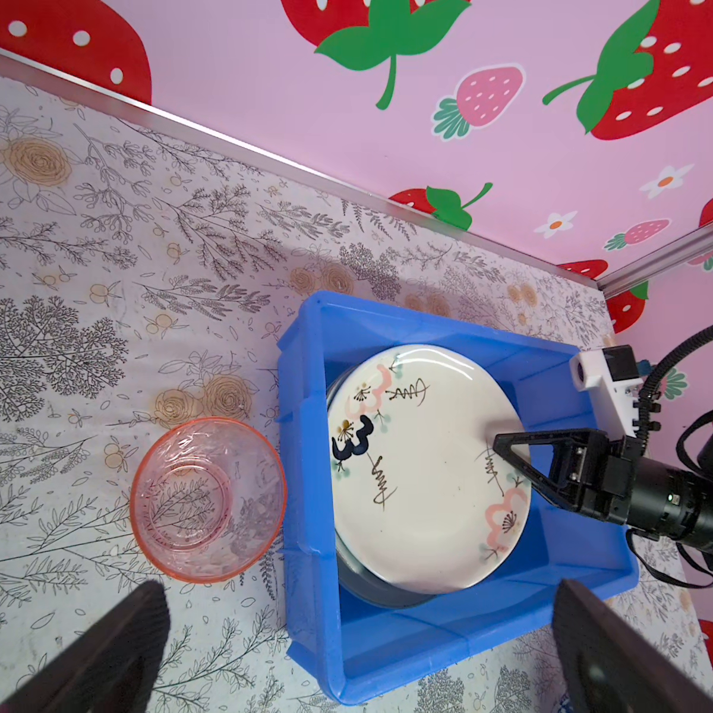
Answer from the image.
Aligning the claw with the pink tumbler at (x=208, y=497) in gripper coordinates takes 11.6 centimeters to the left and 12.8 centimeters down.
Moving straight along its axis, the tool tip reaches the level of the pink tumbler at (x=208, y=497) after 17.4 centimeters.
